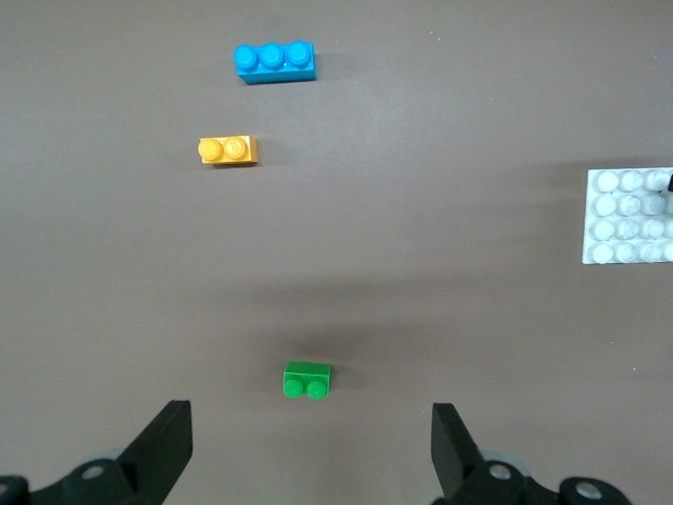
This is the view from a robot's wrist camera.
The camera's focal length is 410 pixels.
Question: In the robot's view, is the yellow block at pixel (216, 149) narrower than 16 mm?
Answer: no

Question: with the yellow block at pixel (216, 149) as reference, is the blue three-stud brick at pixel (271, 62) up or down in the image
Answer: up

Question: vertically in the picture, does the yellow block at pixel (216, 149) go down or up to reach the green brick at pixel (307, 379)?
Answer: down

Question: Can you tell me if the green brick at pixel (307, 379) is too wide for a gripper that opens to 23 mm?
Answer: yes

Question: In the robot's view, is the blue three-stud brick at pixel (271, 62) narrower than 36 mm?
Answer: no

Question: Keeping the camera still, which direction would the yellow block at pixel (216, 149) have to move to be centred left-to-right in the image? Answer left or right.
Answer: right

